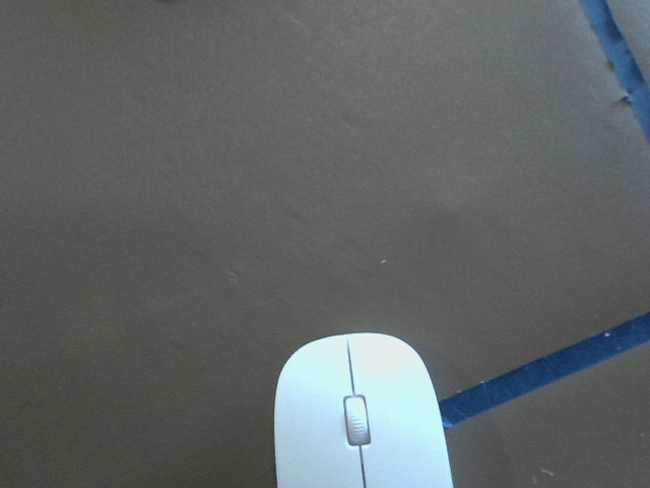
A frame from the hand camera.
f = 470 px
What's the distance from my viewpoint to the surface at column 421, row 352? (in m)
0.177 m.
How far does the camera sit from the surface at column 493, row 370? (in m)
0.176 m.
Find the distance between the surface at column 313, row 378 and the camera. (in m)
0.160 m.
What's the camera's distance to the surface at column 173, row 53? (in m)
0.190 m.
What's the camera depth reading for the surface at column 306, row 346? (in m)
0.167 m.
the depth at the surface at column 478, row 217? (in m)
0.181 m.
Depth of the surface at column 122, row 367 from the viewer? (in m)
0.180 m.
